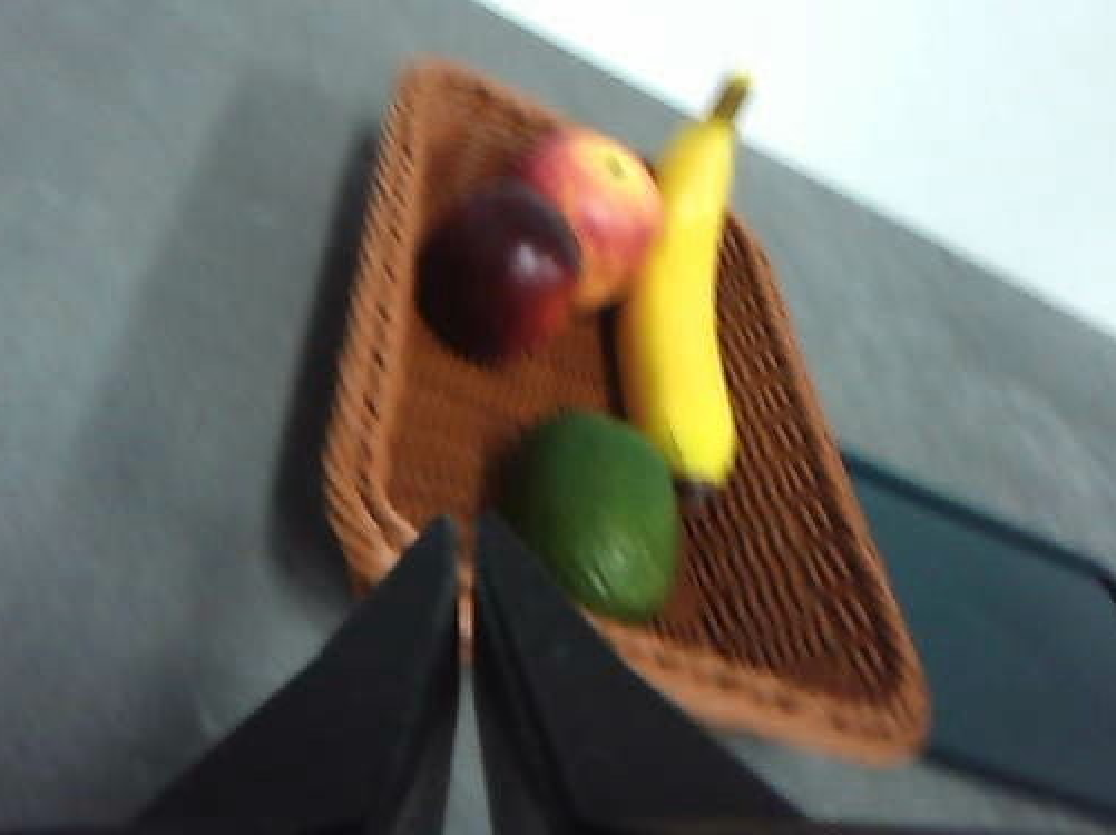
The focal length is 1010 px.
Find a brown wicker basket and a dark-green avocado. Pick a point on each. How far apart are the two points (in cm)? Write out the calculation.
Brown wicker basket: pixel (805, 657), depth ~ 32.7 cm
Dark-green avocado: pixel (595, 511), depth ~ 29.2 cm
Difference in the image plane ~ 9.0 cm
Depth difference = 32.7 - 29.2 = 3.5 cm
Total distance = sqrt(difference in the image plane**2 + depth difference**2) = sqrt(9.0**2 + 3.5**2) = 9.7 cm
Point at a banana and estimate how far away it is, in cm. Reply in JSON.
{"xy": [682, 321], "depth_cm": 41.6}
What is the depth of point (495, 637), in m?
0.09
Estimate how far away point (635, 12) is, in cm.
71.7
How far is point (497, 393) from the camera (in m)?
0.39
